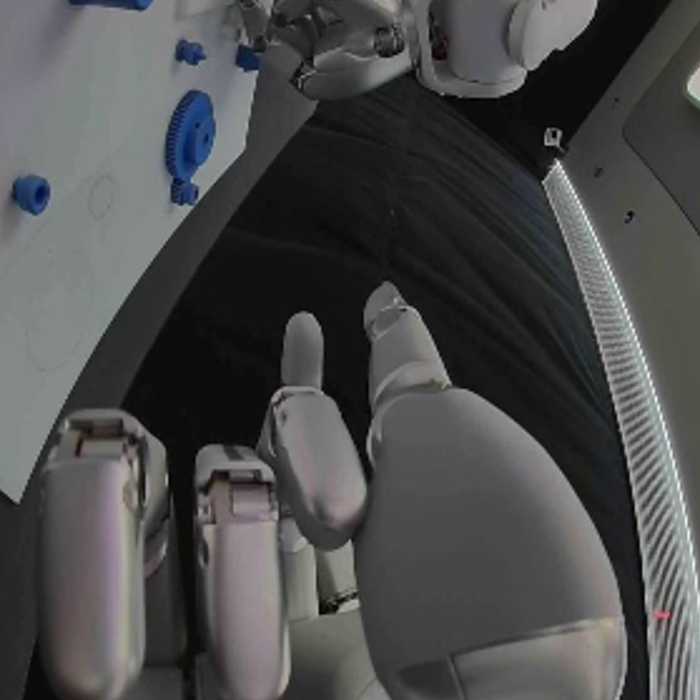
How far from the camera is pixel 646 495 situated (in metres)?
0.97

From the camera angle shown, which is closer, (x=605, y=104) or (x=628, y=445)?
(x=628, y=445)

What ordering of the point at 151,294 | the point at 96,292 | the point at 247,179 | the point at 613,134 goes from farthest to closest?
the point at 613,134
the point at 247,179
the point at 151,294
the point at 96,292

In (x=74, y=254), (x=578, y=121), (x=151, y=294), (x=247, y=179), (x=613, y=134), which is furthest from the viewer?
(x=578, y=121)

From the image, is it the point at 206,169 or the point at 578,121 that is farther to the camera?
the point at 578,121

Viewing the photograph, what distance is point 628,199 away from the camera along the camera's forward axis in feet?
5.67

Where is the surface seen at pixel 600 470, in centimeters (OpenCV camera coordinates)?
(95.5, 33.7, 102.5)

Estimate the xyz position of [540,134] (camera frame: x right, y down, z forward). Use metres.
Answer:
(1.717, -1.666, 2.644)

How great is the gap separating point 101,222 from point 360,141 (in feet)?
4.47

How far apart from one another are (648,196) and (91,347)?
256.9 centimetres

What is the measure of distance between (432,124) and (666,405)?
72.10 inches

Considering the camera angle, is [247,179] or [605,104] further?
[605,104]

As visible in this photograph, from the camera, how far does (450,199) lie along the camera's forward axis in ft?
4.87

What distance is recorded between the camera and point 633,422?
1.17m

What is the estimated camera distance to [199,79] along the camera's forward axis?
0.24 m

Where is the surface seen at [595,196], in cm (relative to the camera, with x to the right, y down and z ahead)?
(180.1, -98.7, 205.4)

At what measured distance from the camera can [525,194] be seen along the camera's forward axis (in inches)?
87.55

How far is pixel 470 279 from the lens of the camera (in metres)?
1.20

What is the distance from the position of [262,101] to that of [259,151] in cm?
8.7

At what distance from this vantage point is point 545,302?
144.0 centimetres

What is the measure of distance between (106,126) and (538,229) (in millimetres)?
2293

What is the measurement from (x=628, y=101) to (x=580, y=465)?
257.8 centimetres

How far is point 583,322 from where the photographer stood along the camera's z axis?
1594 millimetres
